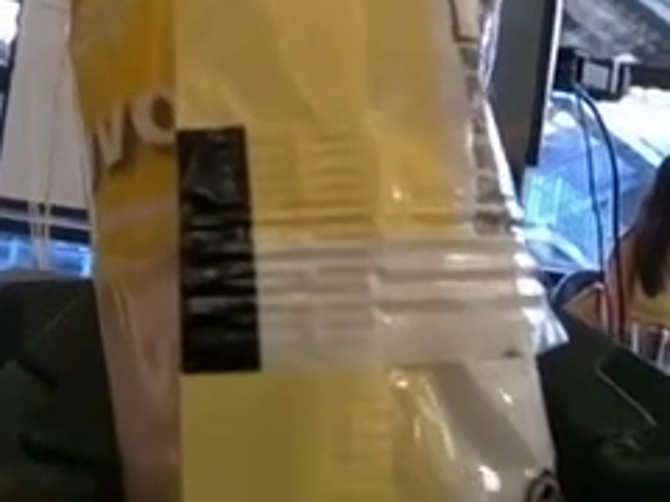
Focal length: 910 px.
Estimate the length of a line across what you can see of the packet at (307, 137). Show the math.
Real size ≈ 3.1 cm
Opposite edges: (96, 166), (486, 114)
Size in the image = √((486 − 96)² + (166 − 114)²) = 393 px
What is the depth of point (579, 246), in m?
3.044
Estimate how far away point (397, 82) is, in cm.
6.9
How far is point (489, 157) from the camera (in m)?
0.069
